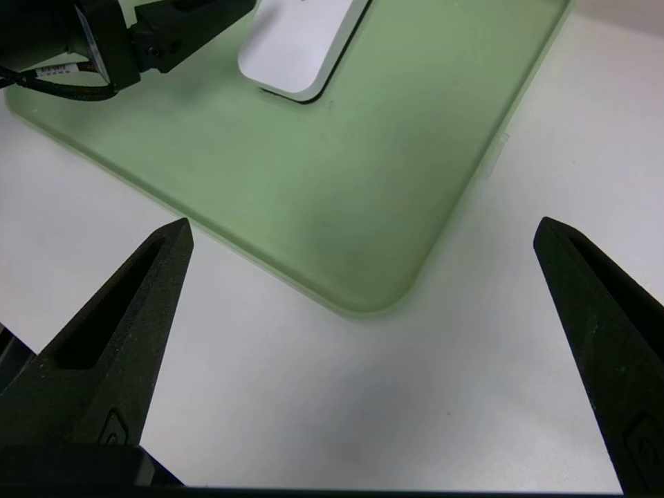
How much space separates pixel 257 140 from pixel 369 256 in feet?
0.376

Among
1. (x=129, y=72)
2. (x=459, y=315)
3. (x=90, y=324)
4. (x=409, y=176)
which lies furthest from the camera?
(x=409, y=176)

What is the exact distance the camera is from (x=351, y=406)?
0.260 m

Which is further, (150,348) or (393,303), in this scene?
(393,303)

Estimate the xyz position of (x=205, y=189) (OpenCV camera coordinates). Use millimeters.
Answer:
(-89, -41, 312)

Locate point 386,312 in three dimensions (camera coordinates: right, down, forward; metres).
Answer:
(0.032, 0.038, 0.265)

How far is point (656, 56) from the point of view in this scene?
25.9cm

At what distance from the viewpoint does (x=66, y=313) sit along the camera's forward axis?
32.2cm

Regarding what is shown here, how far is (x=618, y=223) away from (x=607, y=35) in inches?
4.53

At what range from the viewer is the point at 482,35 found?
0.934 feet

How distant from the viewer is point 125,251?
1.051ft

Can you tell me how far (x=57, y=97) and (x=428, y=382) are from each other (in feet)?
1.193

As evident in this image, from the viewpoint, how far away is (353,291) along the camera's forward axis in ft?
0.893

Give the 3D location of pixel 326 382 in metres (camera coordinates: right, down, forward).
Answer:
(-0.004, 0.080, 0.266)

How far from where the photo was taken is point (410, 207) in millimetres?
274

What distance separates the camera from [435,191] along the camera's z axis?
27.2 centimetres

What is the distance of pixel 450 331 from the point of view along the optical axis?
25.5cm

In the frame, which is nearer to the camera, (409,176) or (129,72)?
(129,72)

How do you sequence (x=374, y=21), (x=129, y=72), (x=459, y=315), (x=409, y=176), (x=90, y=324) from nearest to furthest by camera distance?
1. (x=90, y=324)
2. (x=129, y=72)
3. (x=459, y=315)
4. (x=409, y=176)
5. (x=374, y=21)

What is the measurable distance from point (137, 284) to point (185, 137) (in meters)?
0.258

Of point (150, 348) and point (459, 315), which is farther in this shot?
point (459, 315)

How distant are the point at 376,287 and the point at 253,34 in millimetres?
184

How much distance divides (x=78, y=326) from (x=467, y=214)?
22.8 centimetres
